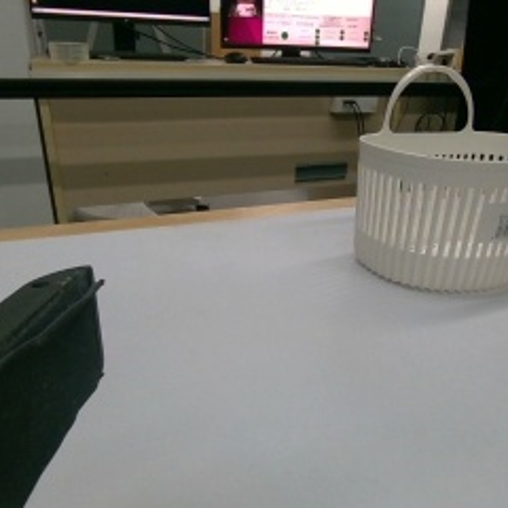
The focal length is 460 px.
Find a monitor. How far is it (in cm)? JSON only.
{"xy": [288, 26], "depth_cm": 174.1}
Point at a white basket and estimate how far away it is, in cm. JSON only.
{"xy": [458, 189], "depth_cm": 30.5}
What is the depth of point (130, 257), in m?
0.388
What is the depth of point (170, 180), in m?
1.505
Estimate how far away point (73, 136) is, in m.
1.338
